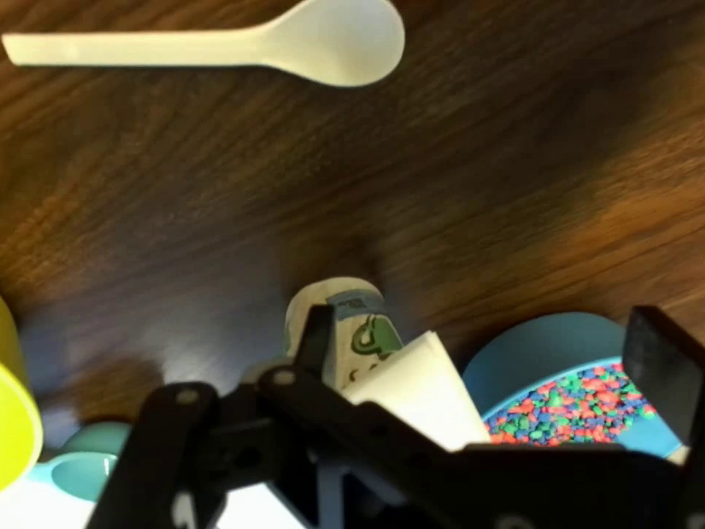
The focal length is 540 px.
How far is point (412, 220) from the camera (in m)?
0.285
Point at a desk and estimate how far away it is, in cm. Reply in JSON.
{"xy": [492, 168], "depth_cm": 27.2}
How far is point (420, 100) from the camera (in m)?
0.241
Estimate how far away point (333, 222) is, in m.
0.278
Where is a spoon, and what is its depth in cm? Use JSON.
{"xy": [204, 49], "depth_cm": 20.7}
